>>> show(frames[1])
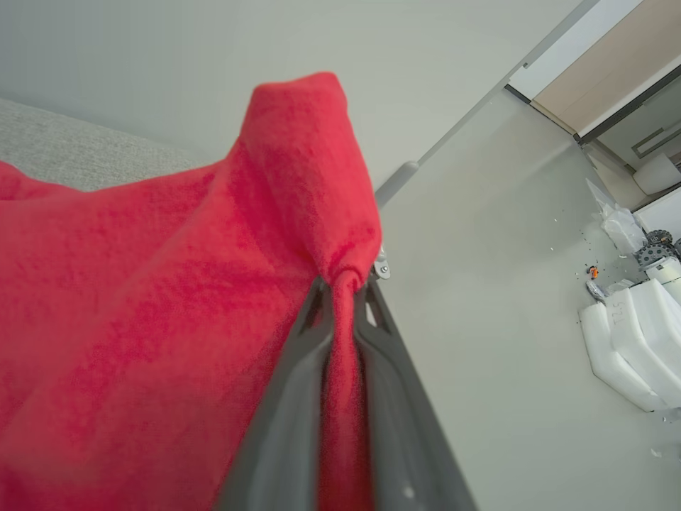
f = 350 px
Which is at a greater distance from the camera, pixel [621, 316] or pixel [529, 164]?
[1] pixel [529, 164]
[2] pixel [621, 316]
1

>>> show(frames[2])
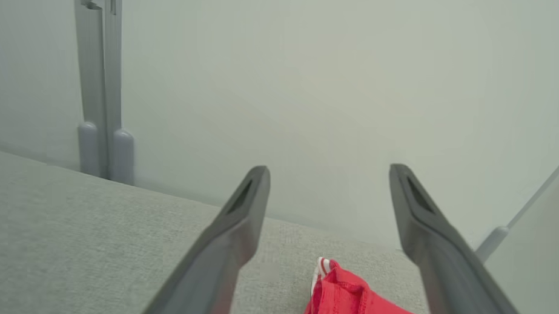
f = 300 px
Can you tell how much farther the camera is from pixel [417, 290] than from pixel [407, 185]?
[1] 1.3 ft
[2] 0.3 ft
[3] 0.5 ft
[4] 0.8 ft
4

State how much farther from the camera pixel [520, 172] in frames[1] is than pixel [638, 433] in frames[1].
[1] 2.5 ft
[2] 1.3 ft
1

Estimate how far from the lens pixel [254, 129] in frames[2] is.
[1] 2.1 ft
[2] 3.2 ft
1

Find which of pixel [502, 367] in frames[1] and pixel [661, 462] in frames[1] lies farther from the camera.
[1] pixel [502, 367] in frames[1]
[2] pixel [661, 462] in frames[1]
2

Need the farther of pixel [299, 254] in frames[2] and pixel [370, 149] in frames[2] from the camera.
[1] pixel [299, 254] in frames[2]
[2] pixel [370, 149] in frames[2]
2

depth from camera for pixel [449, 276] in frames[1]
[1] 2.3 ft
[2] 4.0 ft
2

